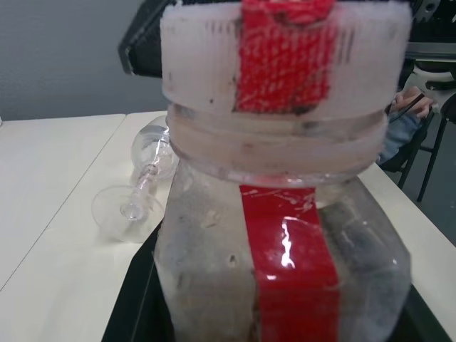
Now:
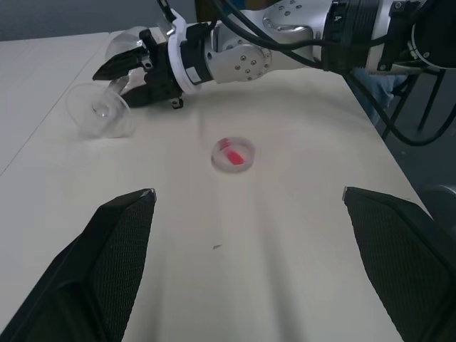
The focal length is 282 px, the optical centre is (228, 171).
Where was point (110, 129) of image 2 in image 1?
[133, 231]
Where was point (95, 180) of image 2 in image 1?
hidden
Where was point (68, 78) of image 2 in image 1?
[82, 164]
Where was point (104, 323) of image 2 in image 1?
on the gripper
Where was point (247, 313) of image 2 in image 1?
out of view
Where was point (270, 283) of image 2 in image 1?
out of view
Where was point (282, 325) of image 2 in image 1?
out of view
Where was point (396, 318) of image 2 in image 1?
on the gripper
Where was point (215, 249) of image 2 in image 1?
out of view
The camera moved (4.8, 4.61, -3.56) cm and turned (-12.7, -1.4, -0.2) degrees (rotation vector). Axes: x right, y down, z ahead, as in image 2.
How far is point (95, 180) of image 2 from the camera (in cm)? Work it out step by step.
In image 1: hidden, so can't triangulate
Depth by eye ≈ 27.4 cm
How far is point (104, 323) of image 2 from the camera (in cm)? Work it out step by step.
In image 1: it moves with the camera, so can't triangulate
Depth by eye ≈ 6.3 cm
